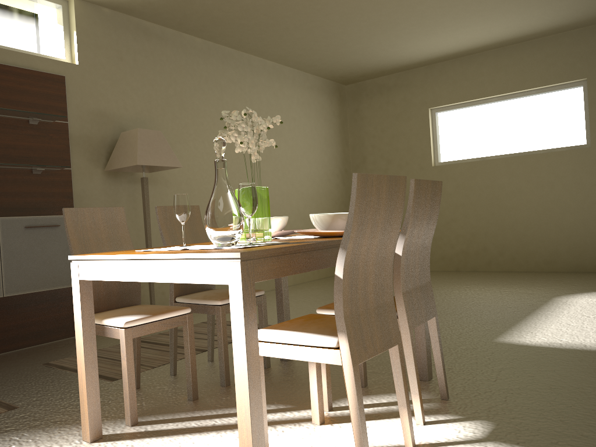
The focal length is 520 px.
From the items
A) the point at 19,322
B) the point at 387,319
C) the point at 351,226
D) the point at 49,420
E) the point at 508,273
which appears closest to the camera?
the point at 351,226

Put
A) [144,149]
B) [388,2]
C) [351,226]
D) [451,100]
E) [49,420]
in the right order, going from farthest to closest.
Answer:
[451,100] → [388,2] → [144,149] → [49,420] → [351,226]

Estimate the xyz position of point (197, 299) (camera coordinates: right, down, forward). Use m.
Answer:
(-0.57, 0.43, 2.91)

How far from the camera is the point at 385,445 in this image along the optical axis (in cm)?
197

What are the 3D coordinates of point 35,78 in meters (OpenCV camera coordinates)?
(-2.17, -1.20, 4.27)

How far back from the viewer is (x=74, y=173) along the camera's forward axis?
455cm

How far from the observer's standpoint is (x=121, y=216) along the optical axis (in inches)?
113

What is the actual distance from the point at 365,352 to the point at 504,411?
2.91 ft

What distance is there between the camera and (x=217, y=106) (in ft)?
19.7

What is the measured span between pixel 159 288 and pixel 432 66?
196 inches

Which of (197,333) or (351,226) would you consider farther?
(197,333)

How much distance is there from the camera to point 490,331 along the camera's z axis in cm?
367

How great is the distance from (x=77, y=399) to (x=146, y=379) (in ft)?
1.34

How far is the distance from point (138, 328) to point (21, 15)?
3.39 meters

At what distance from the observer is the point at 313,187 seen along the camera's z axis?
24.5ft

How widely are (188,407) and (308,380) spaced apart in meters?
0.67

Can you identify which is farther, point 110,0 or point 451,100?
point 451,100

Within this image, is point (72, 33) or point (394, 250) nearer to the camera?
point (394, 250)

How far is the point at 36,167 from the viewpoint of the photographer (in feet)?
13.3

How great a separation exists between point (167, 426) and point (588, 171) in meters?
5.97

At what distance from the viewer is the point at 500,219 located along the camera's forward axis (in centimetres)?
697

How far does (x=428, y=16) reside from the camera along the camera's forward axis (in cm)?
559

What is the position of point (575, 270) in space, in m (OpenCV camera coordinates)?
(3.47, 0.59, 6.45)
